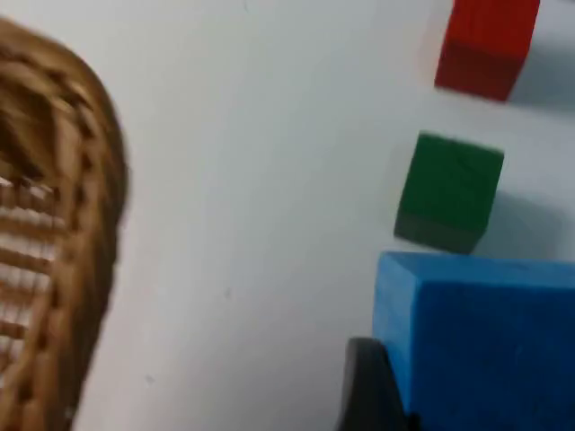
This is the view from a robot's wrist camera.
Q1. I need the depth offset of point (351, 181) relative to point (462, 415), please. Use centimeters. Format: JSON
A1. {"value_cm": 28.8}

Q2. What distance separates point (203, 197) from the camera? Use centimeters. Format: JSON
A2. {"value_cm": 38.4}

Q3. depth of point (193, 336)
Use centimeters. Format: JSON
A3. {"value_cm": 35.6}

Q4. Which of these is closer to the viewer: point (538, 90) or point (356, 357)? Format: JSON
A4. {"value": "point (356, 357)"}

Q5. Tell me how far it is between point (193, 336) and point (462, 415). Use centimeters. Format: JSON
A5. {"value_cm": 28.5}

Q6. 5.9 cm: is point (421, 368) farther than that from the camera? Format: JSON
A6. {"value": true}

